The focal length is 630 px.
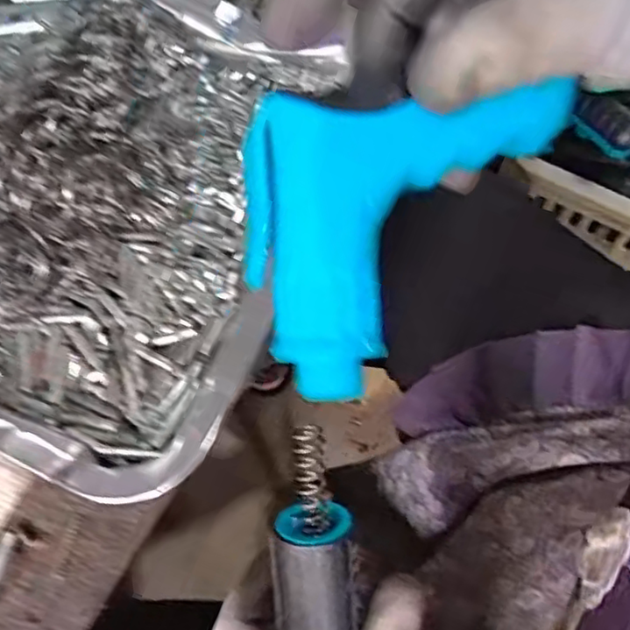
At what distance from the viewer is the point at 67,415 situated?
0.269 m

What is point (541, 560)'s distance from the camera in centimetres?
30.4

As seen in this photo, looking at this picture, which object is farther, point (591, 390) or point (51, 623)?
point (591, 390)

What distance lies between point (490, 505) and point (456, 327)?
0.180 m

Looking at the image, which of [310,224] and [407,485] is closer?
[310,224]

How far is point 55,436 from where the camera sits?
258mm

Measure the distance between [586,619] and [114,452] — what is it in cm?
18.9

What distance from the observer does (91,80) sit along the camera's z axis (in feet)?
1.060

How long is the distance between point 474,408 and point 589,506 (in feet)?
0.411

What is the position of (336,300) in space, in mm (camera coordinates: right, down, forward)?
(6, -4, 181)

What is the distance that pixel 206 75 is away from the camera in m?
0.357

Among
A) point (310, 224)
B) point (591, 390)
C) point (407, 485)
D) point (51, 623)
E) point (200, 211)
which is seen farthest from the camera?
point (407, 485)

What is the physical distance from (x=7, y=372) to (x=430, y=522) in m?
0.290

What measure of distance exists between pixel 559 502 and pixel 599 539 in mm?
108

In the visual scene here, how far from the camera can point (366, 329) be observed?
7.16 inches

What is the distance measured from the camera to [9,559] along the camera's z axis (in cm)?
25.0

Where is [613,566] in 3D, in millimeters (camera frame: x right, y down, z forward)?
(104, 87, 212)

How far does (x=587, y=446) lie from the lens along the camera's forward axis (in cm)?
34.9

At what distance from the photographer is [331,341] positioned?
0.179m

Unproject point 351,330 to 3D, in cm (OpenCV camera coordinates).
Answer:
(1.1, 0.5, 18.0)

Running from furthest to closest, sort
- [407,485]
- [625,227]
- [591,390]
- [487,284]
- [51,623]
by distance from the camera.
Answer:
[625,227], [487,284], [407,485], [591,390], [51,623]

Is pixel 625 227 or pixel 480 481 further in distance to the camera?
pixel 625 227

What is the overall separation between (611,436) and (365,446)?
529mm
